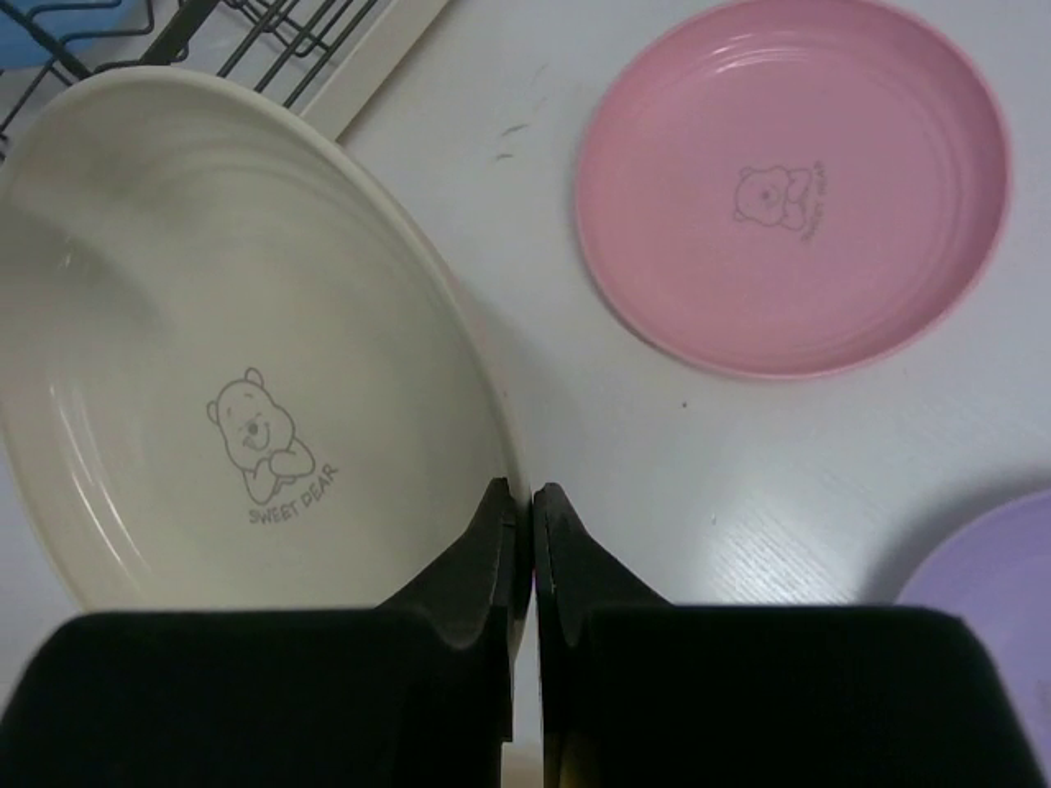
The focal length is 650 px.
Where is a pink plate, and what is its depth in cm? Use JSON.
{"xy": [793, 176], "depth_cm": 33.0}
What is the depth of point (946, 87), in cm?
31.1
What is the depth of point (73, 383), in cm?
20.6
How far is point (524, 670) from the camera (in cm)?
11.3
